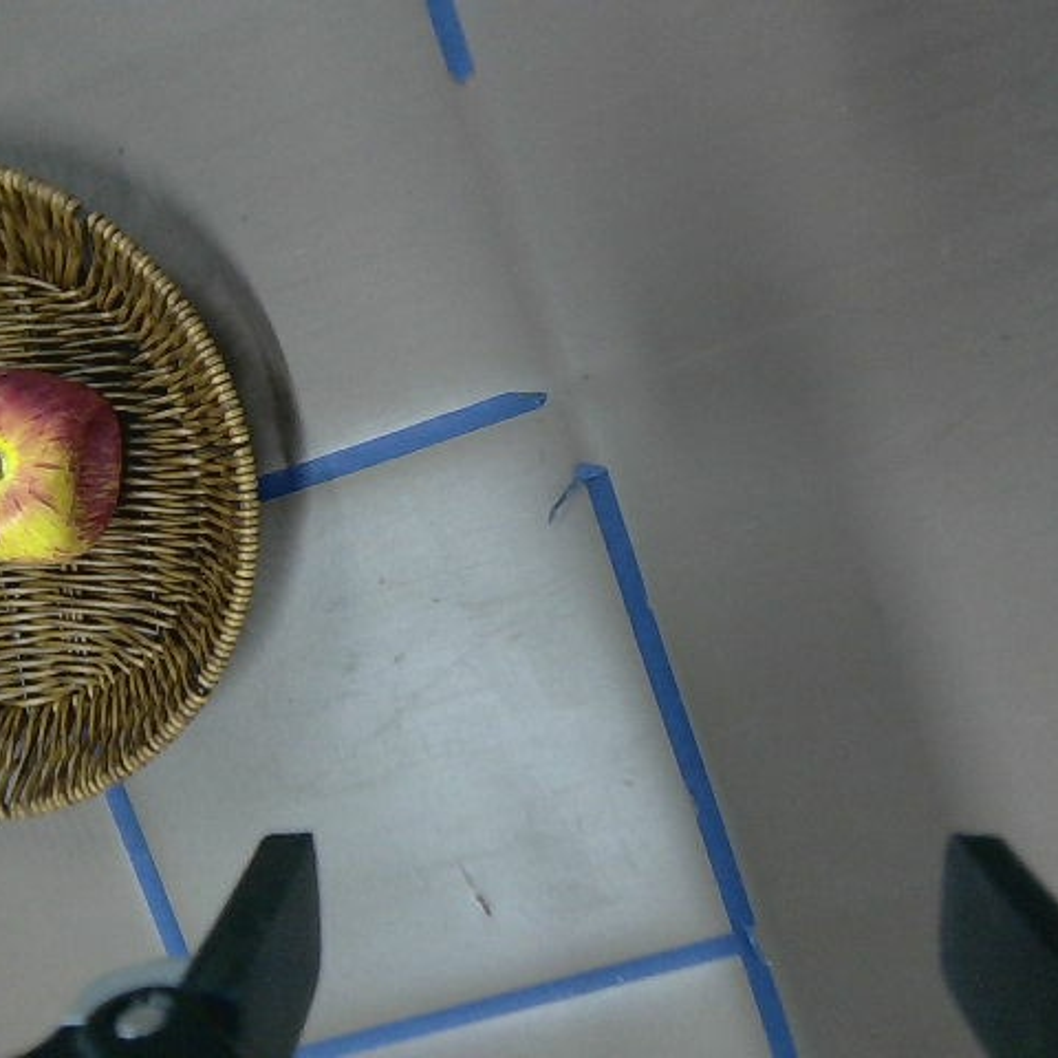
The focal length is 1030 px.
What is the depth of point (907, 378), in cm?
38.6
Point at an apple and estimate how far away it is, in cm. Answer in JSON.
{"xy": [12, 457], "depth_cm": 35.3}
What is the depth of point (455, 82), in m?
0.380
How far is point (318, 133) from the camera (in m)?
0.387
